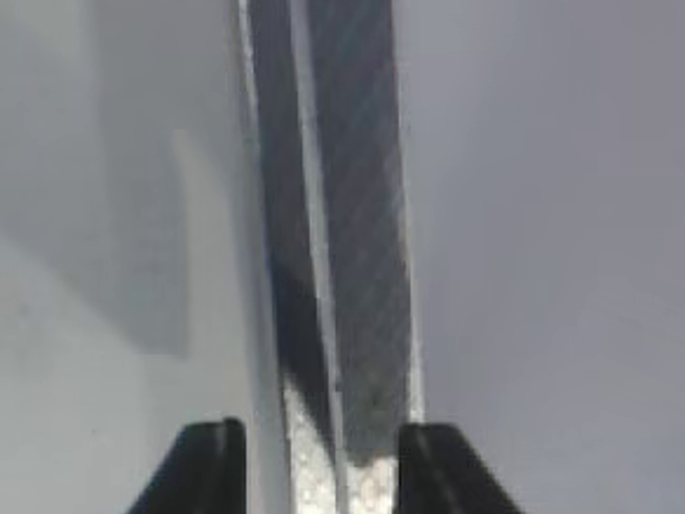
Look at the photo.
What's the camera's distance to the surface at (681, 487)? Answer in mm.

The surface at (681, 487) has a depth from the camera of 183 mm.

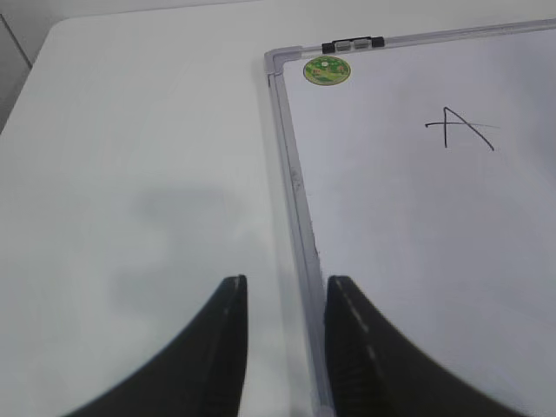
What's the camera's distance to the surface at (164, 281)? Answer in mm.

The surface at (164, 281) has a depth from the camera of 368 mm.

